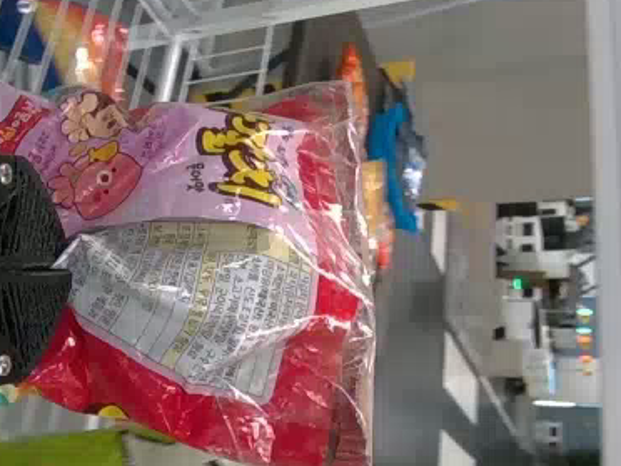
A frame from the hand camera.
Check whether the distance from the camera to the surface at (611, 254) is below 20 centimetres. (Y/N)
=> N
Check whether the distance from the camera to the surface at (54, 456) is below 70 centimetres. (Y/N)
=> Y
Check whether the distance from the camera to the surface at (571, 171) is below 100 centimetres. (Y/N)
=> N
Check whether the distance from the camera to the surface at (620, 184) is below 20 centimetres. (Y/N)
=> N
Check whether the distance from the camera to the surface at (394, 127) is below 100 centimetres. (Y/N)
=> N
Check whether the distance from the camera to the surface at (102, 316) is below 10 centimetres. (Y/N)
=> N
